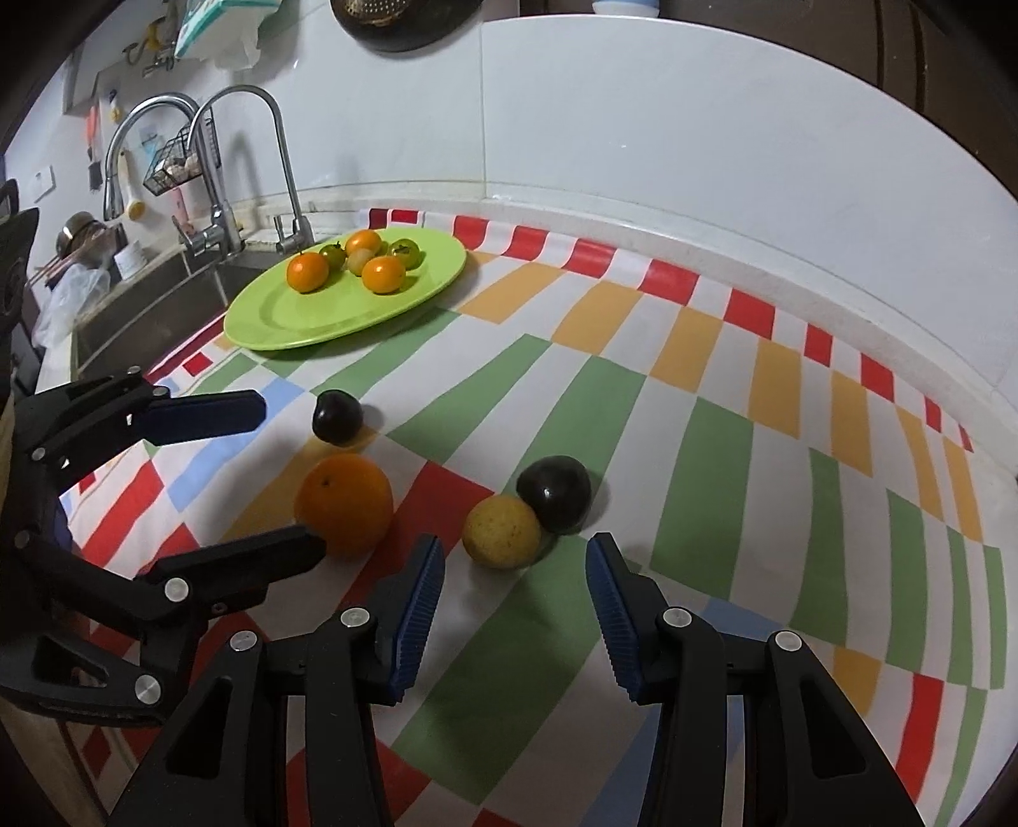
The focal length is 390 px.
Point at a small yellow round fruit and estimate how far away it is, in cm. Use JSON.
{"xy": [500, 529], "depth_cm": 13.3}
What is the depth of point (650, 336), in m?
0.251
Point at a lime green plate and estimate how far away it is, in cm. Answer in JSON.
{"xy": [270, 317], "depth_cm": 27.5}
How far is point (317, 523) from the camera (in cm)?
12.7
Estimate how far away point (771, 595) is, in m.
0.131
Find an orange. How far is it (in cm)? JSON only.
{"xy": [344, 498], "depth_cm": 12.9}
